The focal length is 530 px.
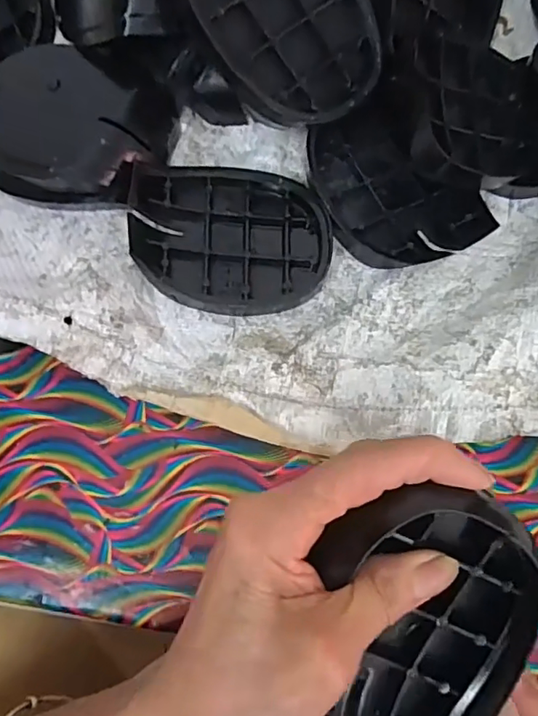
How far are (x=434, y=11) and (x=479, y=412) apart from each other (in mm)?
244

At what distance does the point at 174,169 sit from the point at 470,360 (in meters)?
0.219

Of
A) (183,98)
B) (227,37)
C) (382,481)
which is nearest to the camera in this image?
(382,481)

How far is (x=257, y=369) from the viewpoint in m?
0.315

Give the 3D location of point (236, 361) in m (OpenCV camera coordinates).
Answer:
(-0.019, 0.002, 0.320)

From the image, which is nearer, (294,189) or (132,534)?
(132,534)

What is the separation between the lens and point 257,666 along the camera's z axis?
161 mm

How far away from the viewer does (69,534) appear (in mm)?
303

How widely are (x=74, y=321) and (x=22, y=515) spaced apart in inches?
4.57

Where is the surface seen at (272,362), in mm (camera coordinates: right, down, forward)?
(2, 3, 316)

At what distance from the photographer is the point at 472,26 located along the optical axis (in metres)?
0.341

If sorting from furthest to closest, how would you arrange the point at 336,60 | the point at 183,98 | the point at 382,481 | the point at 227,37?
the point at 183,98 > the point at 336,60 > the point at 227,37 > the point at 382,481

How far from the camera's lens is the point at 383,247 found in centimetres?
34.3

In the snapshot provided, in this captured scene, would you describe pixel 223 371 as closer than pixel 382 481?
No

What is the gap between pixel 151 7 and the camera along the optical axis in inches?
12.12

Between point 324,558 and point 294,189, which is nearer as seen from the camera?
point 324,558

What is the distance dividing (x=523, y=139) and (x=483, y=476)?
25.1 centimetres

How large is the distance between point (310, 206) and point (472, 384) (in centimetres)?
14.7

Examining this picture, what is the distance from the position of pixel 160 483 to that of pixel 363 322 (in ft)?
0.506

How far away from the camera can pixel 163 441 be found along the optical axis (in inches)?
12.48

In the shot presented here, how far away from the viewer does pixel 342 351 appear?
1.043ft

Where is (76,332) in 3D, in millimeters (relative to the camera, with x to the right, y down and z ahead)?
(-115, -15, 319)

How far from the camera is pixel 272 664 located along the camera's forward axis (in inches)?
6.35
